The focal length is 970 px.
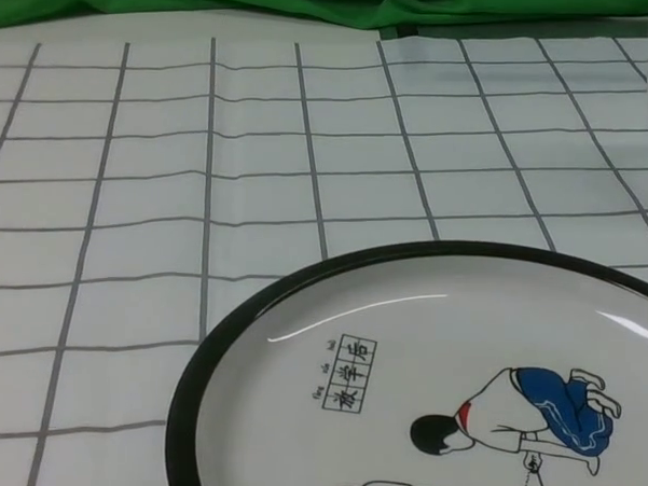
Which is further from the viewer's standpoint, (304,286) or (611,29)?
(611,29)

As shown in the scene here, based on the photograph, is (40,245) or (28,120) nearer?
(40,245)

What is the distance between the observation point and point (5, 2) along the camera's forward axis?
58.8 centimetres

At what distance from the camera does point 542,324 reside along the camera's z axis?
34.5 centimetres

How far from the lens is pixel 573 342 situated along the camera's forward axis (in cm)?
33.8

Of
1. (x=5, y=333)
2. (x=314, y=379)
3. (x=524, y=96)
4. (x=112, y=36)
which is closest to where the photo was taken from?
(x=314, y=379)

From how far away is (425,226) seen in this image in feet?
1.36

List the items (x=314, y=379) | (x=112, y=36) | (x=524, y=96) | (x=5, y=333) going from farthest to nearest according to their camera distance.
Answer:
(x=112, y=36), (x=524, y=96), (x=5, y=333), (x=314, y=379)

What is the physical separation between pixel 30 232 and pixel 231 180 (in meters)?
0.09

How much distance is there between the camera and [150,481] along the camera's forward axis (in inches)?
11.59

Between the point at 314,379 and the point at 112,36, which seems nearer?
the point at 314,379

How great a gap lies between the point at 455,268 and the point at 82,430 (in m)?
0.14

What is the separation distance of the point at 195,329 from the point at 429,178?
0.15m

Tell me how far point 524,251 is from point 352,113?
6.73 inches

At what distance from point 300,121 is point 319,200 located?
0.08 metres

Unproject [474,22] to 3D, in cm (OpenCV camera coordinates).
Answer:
(9.3, -13.7, 60.5)

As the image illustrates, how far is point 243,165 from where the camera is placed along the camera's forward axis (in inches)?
17.99

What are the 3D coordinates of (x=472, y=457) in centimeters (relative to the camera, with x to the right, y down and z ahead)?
(4.6, 6.6, 29.6)

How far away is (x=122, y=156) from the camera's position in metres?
0.46

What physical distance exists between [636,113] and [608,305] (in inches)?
7.86

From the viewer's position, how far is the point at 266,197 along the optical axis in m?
0.43

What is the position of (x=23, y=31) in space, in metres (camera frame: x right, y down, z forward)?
(-0.171, -0.121, 0.584)

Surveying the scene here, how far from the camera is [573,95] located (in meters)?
0.53
